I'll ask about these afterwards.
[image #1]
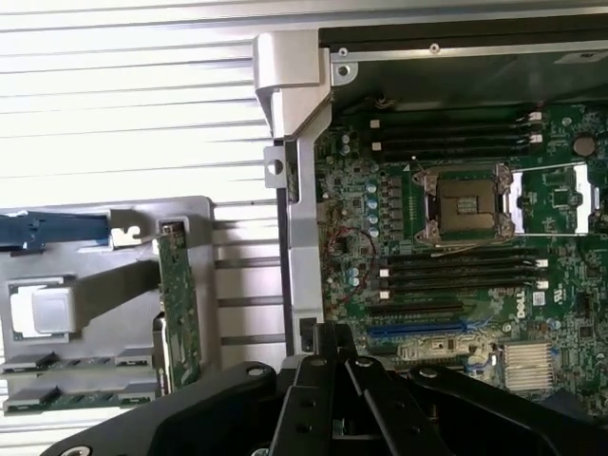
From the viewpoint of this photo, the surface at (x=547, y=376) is 36 centimetres away.
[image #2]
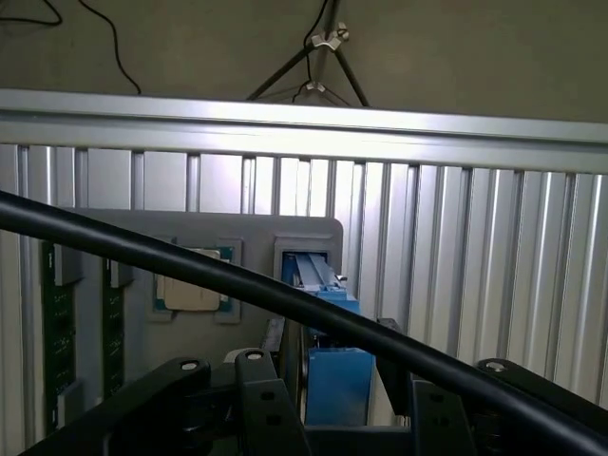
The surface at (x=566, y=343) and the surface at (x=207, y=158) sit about 31 centimetres from each other.
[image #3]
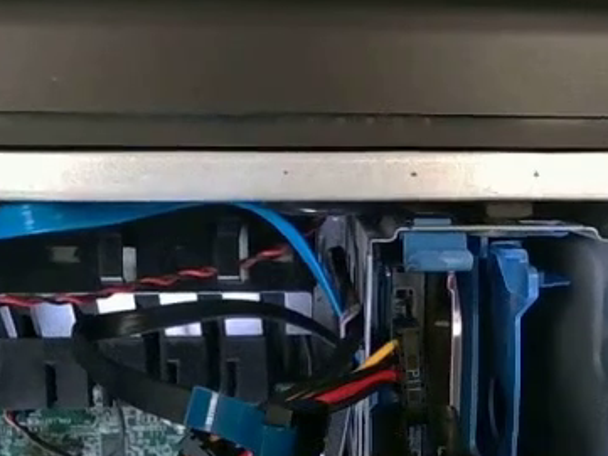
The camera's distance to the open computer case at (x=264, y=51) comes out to 15 centimetres.
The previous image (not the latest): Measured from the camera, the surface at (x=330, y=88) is 102 centimetres away.
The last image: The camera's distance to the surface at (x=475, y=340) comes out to 21 centimetres.
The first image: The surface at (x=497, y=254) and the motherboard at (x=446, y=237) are 5 centimetres apart.
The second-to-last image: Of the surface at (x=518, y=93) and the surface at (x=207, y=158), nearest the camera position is the surface at (x=207, y=158).
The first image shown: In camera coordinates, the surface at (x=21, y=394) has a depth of 36 centimetres.
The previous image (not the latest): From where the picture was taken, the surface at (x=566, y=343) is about 29 centimetres away.
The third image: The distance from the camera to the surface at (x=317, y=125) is 15 centimetres.
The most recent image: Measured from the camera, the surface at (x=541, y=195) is 15 centimetres away.
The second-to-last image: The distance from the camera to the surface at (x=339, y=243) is 27 centimetres.
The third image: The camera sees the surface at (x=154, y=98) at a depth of 15 centimetres.
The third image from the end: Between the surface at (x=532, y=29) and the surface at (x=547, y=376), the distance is 32 centimetres.
